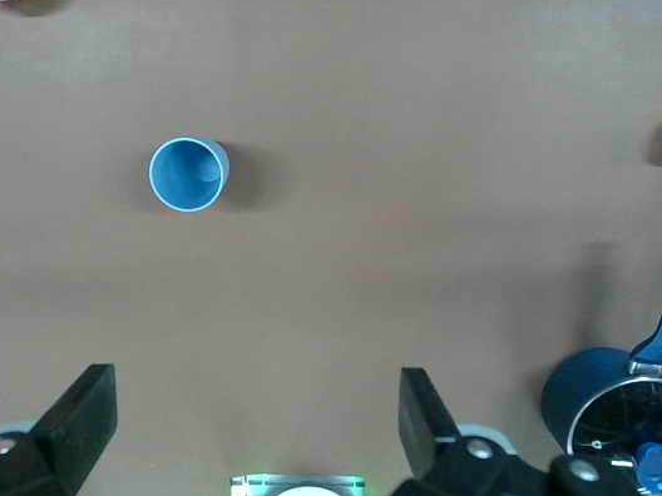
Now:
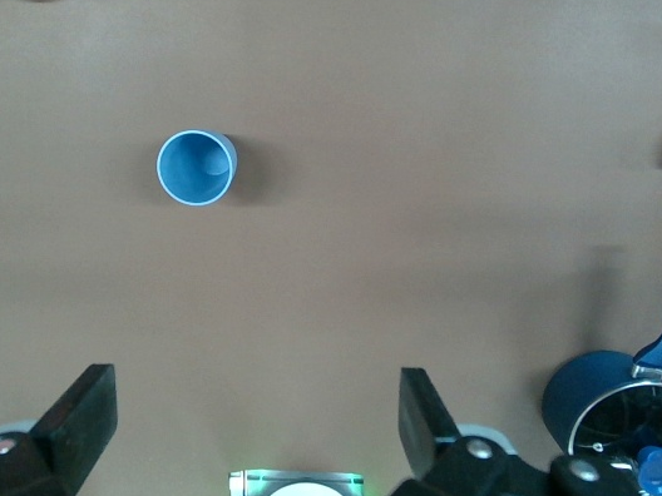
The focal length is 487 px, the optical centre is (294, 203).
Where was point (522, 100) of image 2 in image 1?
[510, 100]
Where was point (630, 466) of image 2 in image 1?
[629, 463]
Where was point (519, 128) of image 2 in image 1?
[508, 127]
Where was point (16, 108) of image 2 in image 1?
[13, 120]
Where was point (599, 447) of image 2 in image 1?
[598, 445]
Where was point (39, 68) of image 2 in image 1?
[34, 81]
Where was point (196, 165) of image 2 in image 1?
[189, 172]
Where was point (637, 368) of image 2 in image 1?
[634, 365]
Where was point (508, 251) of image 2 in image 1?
[501, 250]
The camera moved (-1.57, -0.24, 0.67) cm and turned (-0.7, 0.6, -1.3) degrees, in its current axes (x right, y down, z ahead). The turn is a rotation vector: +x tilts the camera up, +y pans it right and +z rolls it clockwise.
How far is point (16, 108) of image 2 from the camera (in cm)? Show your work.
In image 1: (13, 120)
Lens distortion: small
With the camera's turn undone = (13, 120) rotated by (0.7, -0.6, 1.3) degrees = (8, 107)
Disparity in x = 8 − 16 = -8 px, too small to triangulate
Depth by eye ≈ 59.9 cm
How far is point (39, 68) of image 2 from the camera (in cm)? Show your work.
In image 1: (34, 81)
Lens distortion: small
With the camera's turn undone = (34, 81) rotated by (0.7, -0.6, 1.3) degrees = (29, 68)
Disparity in x = 29 − 39 = -10 px
Pixels from centre = 29 − 294 = -265 px
Depth = (focal length × move right − pixels from centre × move ahead) / disparity = (487 × (-1.57) − (-265) × 0.67) / (-10) = (-764.59 − (-177.55)) / (-10) = -587.04 / (-10) = 58.7 cm
